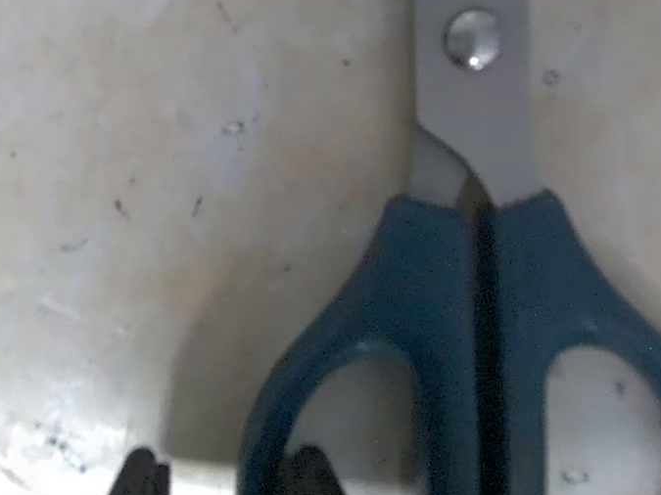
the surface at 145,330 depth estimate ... 10.1 cm.
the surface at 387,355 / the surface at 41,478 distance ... 5.8 cm.
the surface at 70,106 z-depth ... 8.9 cm.
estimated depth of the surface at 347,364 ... 10.7 cm.
